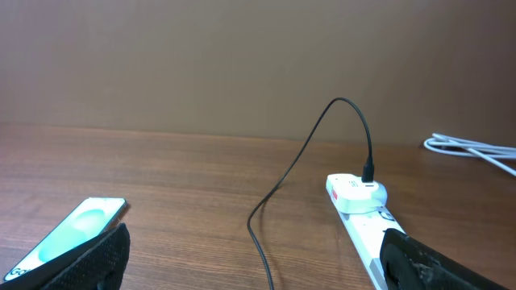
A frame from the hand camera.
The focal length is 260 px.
left/right shift for the phone = Left: 236mm
